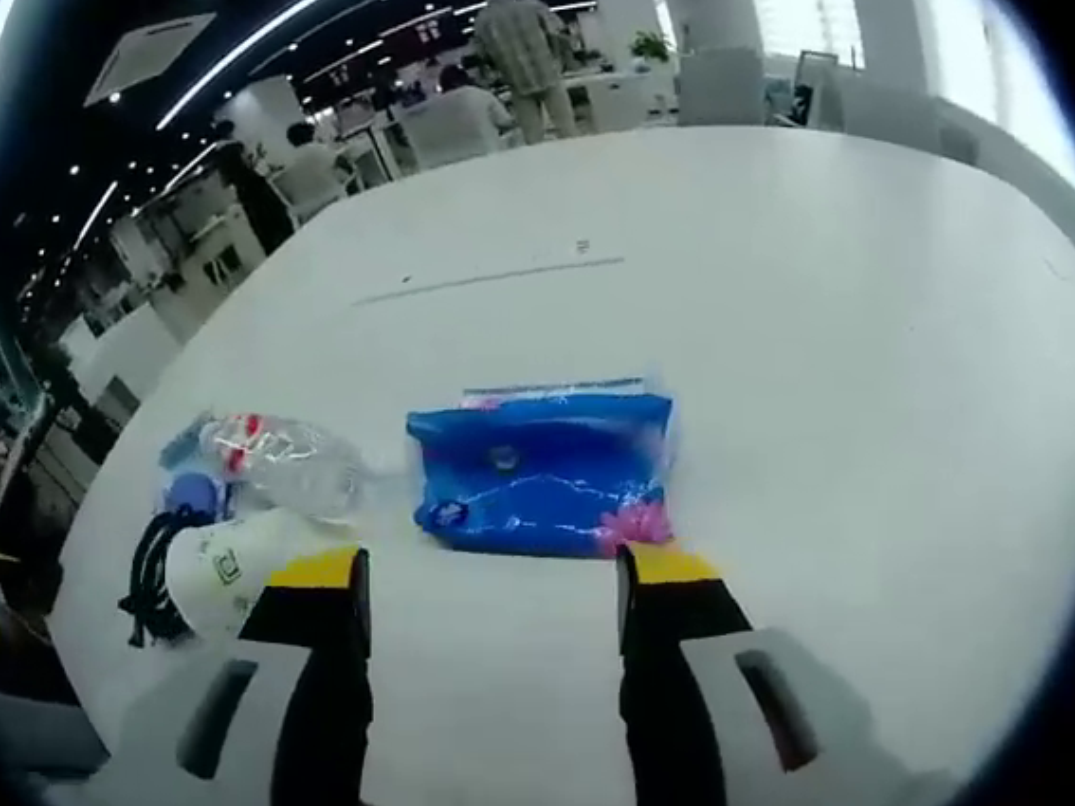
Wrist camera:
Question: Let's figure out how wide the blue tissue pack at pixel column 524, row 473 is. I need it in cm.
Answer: Approx. 7.6 cm

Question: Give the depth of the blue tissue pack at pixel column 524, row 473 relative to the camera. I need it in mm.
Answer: Approx. 194 mm

